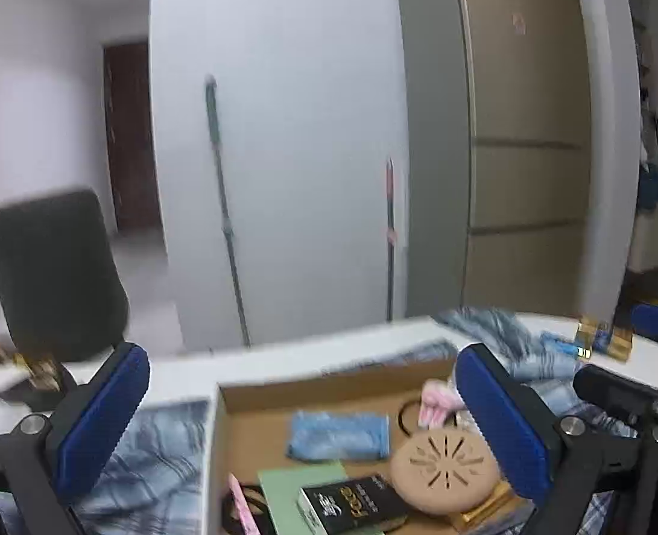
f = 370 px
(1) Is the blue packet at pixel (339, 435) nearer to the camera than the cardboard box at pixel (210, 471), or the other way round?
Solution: cardboard box
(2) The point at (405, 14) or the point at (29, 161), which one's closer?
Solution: point at (405, 14)
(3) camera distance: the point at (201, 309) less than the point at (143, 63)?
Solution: Yes.
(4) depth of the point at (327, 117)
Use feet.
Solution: 4
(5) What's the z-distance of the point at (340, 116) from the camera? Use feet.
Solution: 4
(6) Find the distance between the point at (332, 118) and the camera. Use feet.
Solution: 4
